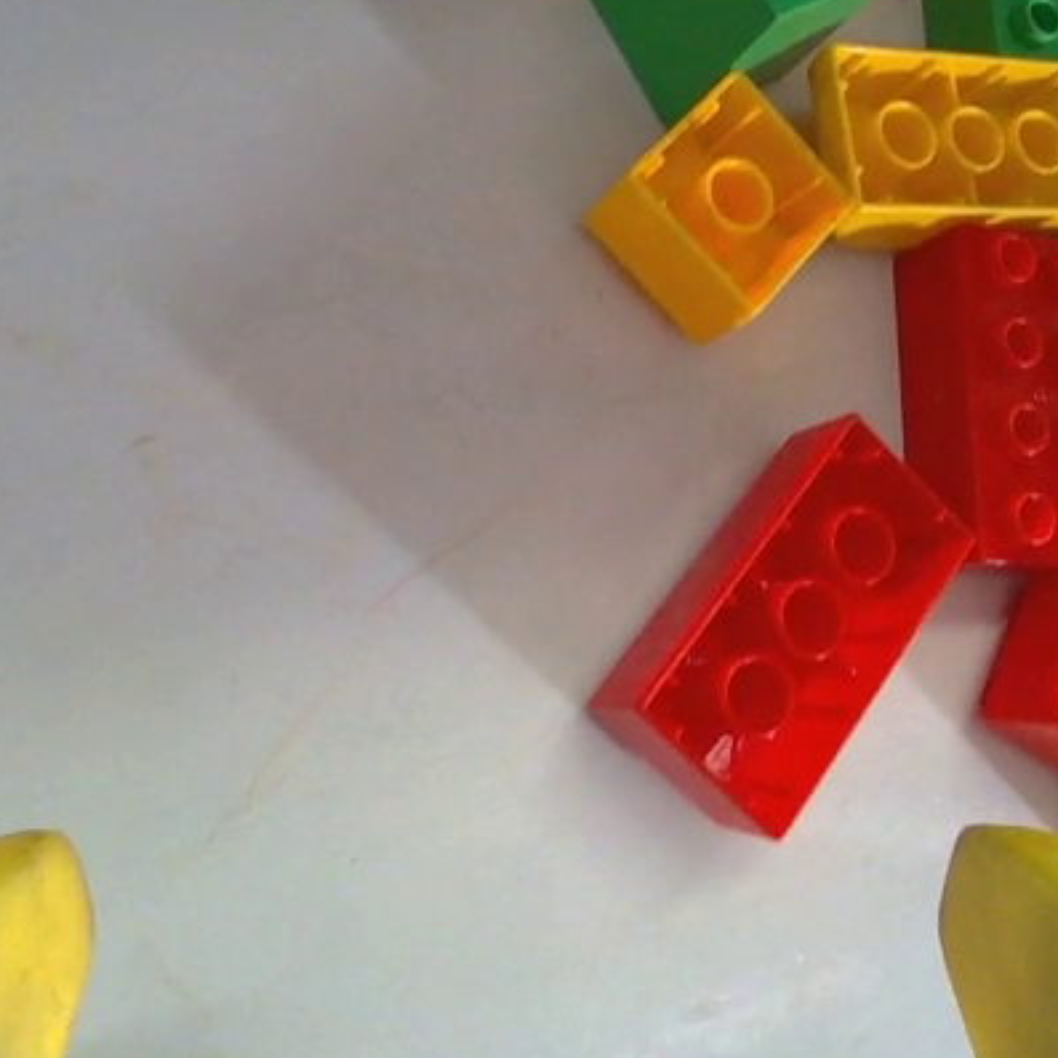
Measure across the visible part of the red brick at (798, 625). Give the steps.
Real size: about 3.6 cm
Endpoints: (702, 554), (881, 688)
Size in the image = sqrt((881 - 702)^2 + (688 - 554)^2) = 224 px
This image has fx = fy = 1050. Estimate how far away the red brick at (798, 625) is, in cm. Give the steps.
Depth = focal length * real size / size in the image = 1050 * 3.6 / 224 = 16.9 cm
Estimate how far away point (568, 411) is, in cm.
18.3
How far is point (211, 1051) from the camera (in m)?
0.150
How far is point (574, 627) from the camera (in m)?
0.177
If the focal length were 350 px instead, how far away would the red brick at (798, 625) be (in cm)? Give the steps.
Depth = focal length * real size / size in the image = 350 * 3.6 / 224 = 5.6 cm
